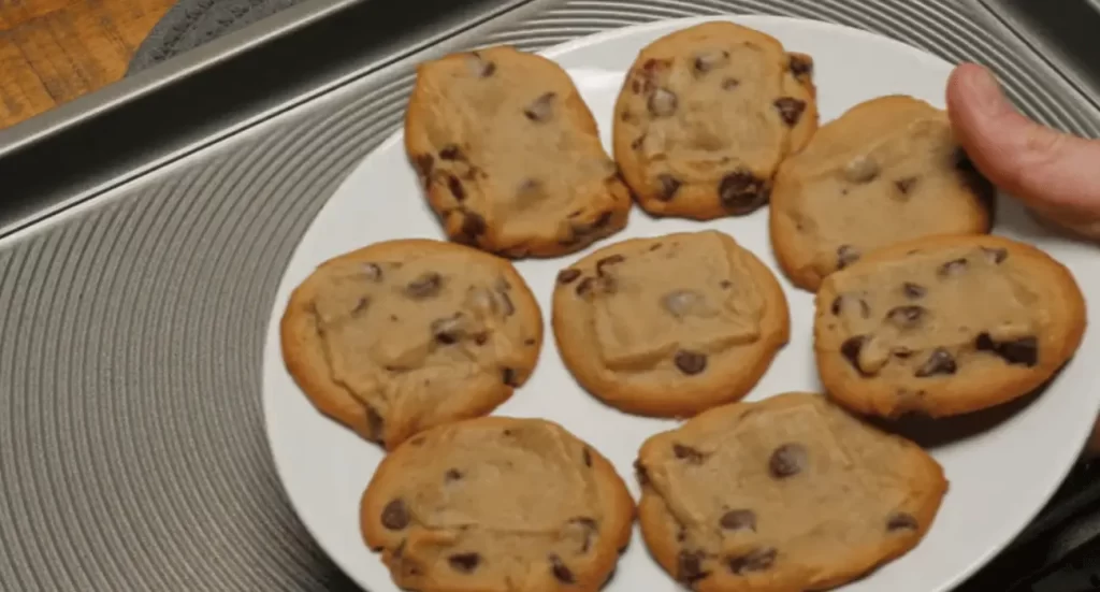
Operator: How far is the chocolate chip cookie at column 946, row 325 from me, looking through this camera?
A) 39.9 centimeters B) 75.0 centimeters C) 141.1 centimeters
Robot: A)
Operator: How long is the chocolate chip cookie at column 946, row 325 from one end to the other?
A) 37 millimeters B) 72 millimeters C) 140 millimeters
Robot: B)
